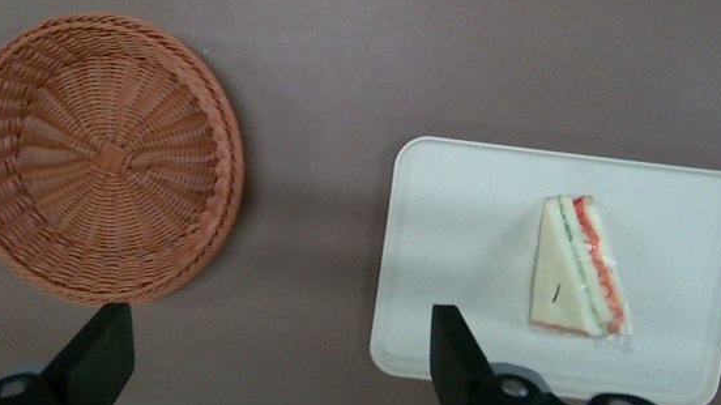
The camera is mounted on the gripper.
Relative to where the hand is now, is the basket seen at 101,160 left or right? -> Left, as far as I can tell.
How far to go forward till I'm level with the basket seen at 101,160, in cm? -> About 37.9cm.
